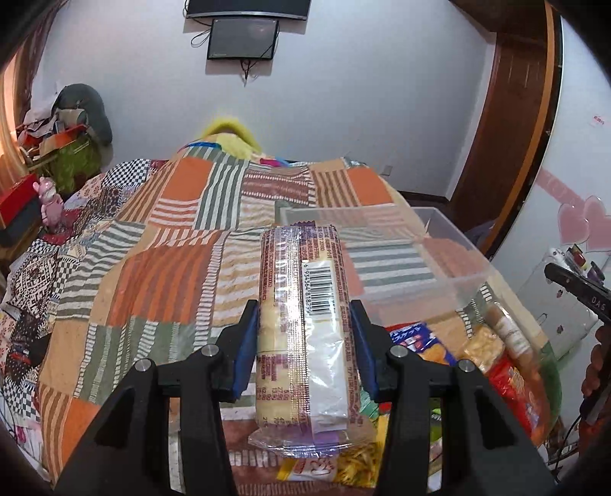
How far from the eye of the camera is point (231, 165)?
0.68 m

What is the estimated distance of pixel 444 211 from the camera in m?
2.02

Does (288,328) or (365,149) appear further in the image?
(365,149)

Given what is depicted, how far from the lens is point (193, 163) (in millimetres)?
616

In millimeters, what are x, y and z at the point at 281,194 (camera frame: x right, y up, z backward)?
(-65, 136, -598)

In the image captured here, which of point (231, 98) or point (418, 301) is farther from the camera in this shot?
point (231, 98)

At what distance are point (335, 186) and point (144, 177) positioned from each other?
0.76 meters

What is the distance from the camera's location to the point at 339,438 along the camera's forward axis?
0.07m

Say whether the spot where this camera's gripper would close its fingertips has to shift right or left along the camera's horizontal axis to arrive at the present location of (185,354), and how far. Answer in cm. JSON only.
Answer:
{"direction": "left", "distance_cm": 13.6}

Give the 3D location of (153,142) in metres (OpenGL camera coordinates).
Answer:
(-1.046, 0.716, -1.238)

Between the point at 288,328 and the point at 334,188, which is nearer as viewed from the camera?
the point at 288,328

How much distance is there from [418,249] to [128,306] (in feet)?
1.55

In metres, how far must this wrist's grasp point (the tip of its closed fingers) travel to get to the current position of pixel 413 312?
0.17

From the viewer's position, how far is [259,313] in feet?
0.35

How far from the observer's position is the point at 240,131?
136.7 cm

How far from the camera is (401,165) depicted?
72.57 inches

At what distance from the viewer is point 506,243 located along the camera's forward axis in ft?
3.28

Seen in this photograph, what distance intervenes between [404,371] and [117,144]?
6.216 feet

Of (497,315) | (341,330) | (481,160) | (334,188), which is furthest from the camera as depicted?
(481,160)

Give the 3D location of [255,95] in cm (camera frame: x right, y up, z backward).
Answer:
(-32.3, 96.9, -125.0)

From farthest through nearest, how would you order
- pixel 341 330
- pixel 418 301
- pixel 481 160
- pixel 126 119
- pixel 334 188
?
1. pixel 481 160
2. pixel 126 119
3. pixel 334 188
4. pixel 418 301
5. pixel 341 330

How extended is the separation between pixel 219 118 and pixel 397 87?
130.4 centimetres

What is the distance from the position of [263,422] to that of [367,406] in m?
0.13

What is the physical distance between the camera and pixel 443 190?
212.8 centimetres

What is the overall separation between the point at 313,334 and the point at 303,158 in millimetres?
1681

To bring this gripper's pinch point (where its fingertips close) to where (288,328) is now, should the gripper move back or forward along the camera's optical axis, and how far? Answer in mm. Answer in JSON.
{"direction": "back", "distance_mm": 31}

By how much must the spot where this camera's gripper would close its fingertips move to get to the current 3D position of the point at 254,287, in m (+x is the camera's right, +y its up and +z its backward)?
(-0.066, -0.016, -0.161)
